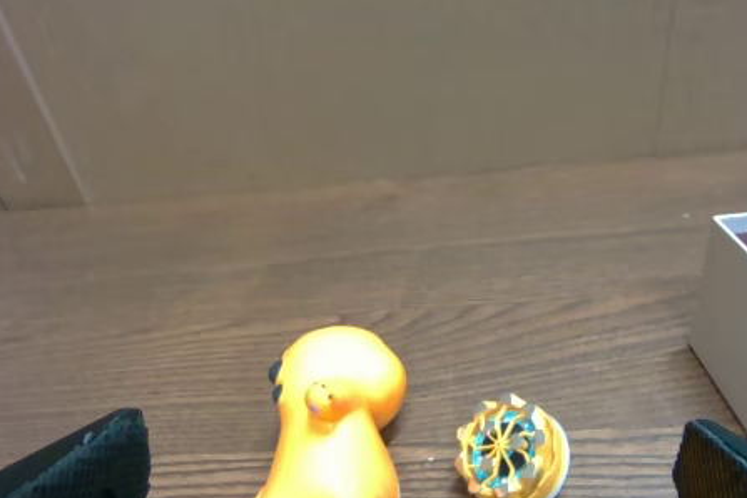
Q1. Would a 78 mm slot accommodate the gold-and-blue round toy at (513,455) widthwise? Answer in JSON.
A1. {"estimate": true}

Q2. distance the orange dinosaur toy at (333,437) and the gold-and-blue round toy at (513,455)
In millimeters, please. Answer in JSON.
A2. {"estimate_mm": 84}

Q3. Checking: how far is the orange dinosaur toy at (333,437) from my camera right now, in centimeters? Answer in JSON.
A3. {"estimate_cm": 22.5}

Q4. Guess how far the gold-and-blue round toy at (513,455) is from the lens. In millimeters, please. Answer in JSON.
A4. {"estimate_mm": 247}

